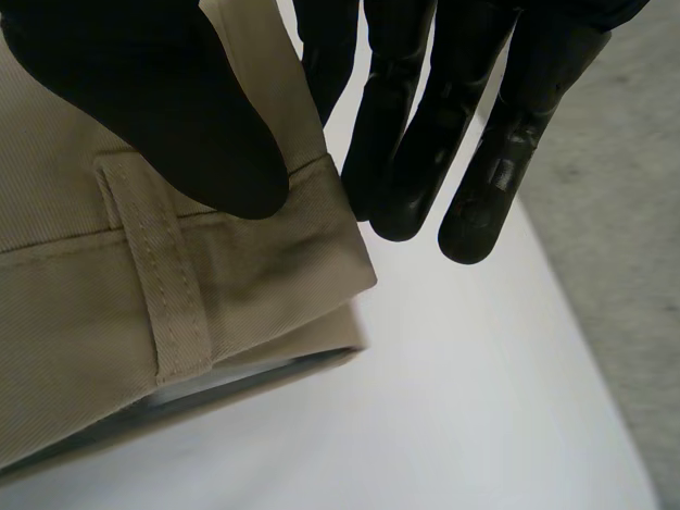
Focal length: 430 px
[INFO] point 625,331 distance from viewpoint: 55.5 cm
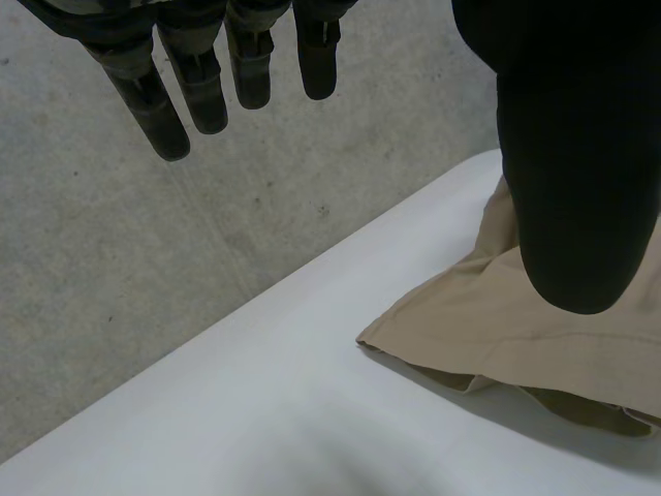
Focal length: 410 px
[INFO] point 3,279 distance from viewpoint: 57.0 cm
